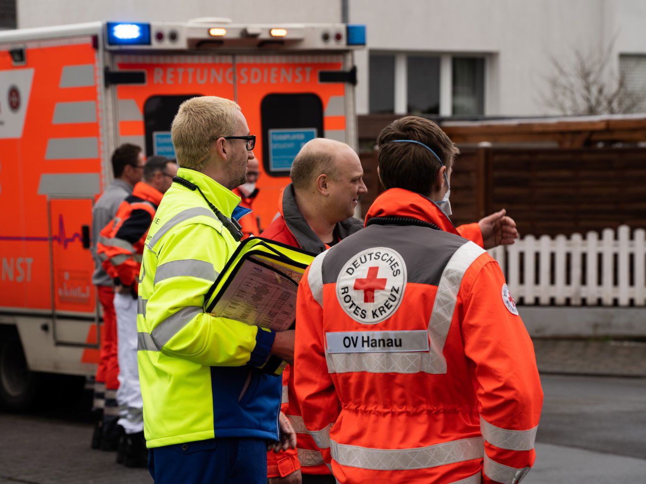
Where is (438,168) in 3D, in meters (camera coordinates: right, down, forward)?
(0.34, -0.22, 5.66)

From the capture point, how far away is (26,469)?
13.4 metres

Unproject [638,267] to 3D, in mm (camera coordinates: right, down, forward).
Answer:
(4070, 335, 24548)

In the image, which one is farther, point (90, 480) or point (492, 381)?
point (90, 480)

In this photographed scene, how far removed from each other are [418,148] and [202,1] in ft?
103

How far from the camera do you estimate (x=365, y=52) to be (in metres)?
39.1

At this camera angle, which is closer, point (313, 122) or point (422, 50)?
point (313, 122)

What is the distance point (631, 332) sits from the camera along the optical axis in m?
24.5

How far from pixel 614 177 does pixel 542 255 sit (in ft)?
4.76

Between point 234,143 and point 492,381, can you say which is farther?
point 234,143

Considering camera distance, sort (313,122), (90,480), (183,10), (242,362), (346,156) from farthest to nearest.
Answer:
(183,10) > (313,122) > (90,480) > (346,156) > (242,362)

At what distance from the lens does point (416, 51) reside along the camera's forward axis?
133ft

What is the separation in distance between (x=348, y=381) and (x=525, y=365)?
0.66 m

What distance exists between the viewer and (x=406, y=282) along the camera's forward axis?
5.30 metres

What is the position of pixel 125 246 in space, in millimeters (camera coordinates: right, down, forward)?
(-1395, 29, 13419)

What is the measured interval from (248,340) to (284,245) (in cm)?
42

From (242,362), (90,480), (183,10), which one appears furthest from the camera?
(183,10)

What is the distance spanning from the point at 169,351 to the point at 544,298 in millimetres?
19282

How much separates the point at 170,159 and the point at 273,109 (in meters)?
1.80

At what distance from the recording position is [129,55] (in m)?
15.1

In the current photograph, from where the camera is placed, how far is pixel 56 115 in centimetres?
1569

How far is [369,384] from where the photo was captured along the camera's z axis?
17.8 ft

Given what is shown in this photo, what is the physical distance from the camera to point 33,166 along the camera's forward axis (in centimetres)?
1615
